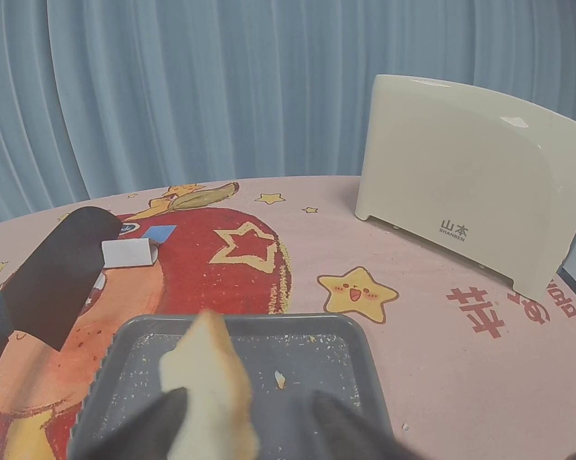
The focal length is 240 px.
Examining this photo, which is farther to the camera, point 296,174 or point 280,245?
point 296,174

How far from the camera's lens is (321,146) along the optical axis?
89.1 centimetres

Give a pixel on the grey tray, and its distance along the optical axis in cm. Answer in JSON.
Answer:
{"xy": [329, 354], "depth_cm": 12.7}

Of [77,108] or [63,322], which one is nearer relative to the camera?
[63,322]

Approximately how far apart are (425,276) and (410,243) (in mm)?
53

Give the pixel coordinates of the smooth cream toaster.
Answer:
(476,173)

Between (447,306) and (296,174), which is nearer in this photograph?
(447,306)

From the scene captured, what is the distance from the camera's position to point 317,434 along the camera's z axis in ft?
0.286

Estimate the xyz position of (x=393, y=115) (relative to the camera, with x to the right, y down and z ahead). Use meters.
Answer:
(0.101, -0.110, 0.214)

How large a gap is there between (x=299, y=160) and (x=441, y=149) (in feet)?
2.442

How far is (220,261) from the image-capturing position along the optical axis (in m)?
0.210

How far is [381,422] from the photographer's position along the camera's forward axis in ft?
0.281

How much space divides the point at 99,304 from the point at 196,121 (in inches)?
31.63

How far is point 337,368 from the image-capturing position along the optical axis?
0.119m

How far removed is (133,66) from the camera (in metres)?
0.679

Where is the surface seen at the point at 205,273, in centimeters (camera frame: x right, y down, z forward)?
(-7.0, 3.7, 19.3)

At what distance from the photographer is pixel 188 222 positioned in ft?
0.917

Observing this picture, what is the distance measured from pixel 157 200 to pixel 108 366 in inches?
12.01

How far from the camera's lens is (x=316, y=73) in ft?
2.524

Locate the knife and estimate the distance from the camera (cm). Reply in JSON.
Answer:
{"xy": [55, 273], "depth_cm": 12.5}
